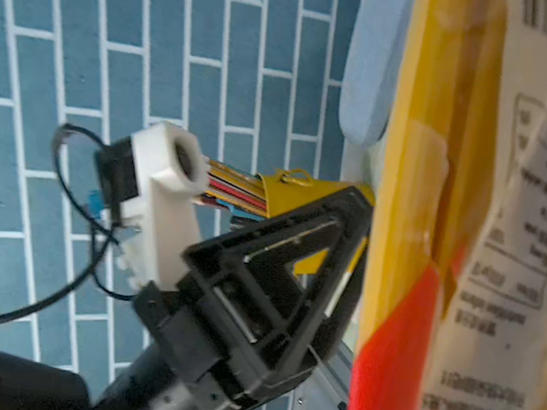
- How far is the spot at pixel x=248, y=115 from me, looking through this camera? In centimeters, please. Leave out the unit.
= 64.9
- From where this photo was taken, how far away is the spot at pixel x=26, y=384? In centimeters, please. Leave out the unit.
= 21.4
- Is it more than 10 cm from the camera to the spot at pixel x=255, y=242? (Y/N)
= Y
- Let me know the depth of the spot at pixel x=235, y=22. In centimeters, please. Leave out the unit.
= 62.7
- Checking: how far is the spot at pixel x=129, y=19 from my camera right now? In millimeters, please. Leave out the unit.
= 596
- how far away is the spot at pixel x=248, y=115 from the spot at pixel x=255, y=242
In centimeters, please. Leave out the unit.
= 45.1
